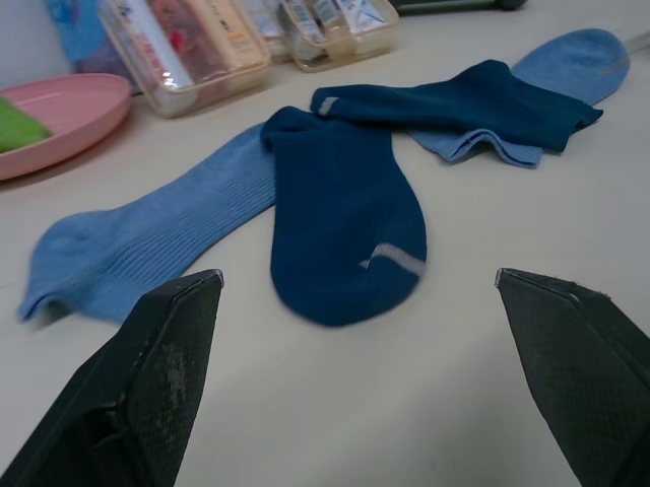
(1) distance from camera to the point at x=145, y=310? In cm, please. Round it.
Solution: 7cm.
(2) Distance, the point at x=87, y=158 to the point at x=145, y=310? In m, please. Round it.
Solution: 0.32m.
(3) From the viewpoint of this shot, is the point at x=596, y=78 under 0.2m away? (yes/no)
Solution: No.
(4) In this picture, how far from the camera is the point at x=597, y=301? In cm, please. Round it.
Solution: 7cm.
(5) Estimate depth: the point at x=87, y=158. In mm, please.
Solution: 329mm.
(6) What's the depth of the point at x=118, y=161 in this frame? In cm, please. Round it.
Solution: 32cm.
